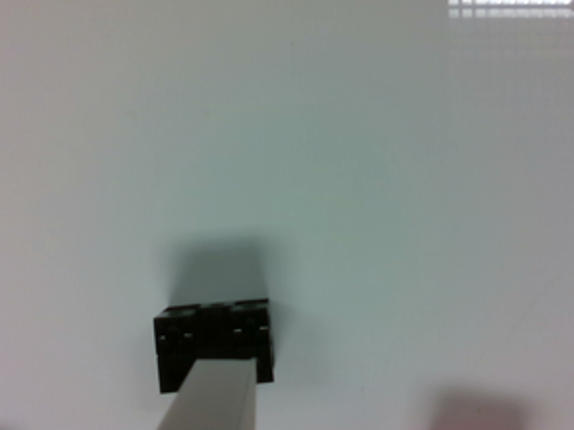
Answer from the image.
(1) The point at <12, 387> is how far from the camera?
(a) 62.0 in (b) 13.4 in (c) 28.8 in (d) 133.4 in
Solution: b
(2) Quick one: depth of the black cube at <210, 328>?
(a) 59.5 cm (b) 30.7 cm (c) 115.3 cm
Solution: b
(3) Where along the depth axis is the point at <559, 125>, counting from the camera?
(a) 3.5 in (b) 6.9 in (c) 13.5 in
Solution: c
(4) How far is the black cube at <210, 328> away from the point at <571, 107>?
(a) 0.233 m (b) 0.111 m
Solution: a
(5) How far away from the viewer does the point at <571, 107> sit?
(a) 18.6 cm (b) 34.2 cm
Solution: b
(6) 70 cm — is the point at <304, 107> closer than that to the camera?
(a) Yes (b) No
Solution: a
